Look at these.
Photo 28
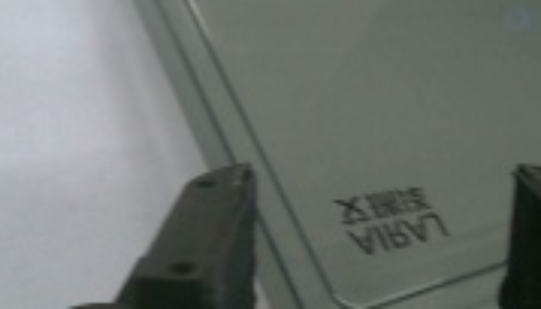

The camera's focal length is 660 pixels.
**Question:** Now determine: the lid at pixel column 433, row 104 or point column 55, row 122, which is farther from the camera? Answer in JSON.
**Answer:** {"result": "lid at pixel column 433, row 104"}

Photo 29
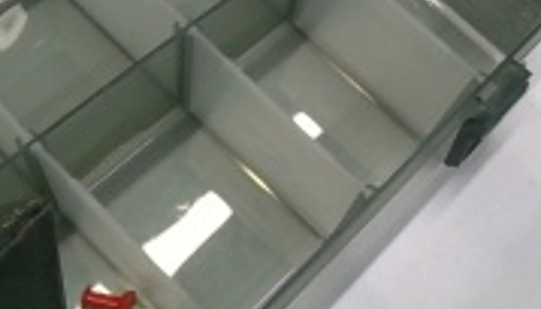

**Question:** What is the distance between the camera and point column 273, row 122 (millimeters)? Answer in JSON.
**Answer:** {"result_mm": 167}

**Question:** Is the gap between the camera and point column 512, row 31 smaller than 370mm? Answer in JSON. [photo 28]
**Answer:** {"result": true}

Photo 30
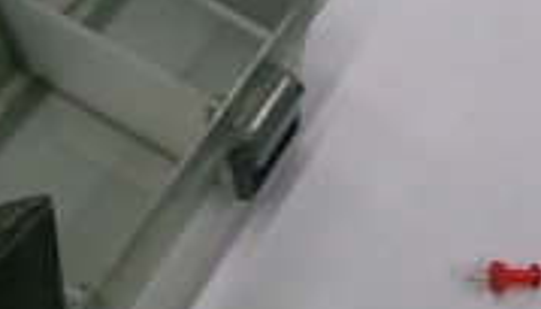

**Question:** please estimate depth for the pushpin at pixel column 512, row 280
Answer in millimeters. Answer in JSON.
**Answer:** {"result_mm": 172}

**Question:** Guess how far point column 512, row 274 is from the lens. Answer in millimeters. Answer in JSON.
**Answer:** {"result_mm": 171}

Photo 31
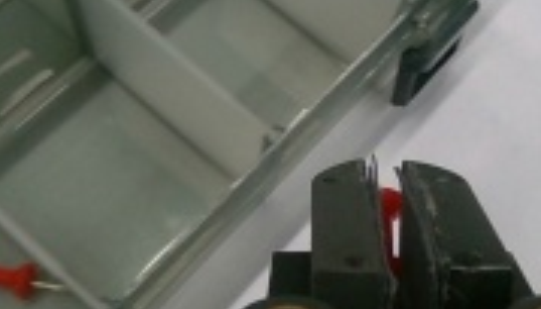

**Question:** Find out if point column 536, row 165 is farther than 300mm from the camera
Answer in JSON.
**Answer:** {"result": false}

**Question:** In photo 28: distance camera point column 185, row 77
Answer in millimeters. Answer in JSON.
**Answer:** {"result_mm": 173}

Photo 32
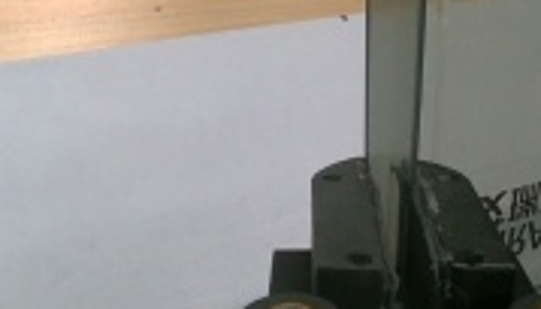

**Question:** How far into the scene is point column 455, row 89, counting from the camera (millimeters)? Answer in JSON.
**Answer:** {"result_mm": 117}

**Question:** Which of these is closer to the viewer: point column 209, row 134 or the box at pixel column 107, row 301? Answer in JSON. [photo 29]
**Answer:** {"result": "box at pixel column 107, row 301"}

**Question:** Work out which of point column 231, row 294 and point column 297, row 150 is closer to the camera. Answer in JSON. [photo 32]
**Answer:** {"result": "point column 231, row 294"}

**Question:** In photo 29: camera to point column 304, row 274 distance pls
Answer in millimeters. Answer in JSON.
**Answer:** {"result_mm": 146}

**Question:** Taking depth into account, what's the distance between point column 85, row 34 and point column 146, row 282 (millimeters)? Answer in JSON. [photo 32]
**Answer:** {"result_mm": 126}

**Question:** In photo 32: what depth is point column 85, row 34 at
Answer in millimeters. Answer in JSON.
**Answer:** {"result_mm": 256}

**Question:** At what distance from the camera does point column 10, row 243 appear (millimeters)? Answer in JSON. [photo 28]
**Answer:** {"result_mm": 140}

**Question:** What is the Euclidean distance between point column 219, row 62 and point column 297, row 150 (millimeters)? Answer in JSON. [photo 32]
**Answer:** {"result_mm": 45}

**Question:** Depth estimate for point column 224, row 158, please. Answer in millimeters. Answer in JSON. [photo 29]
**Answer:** {"result_mm": 200}

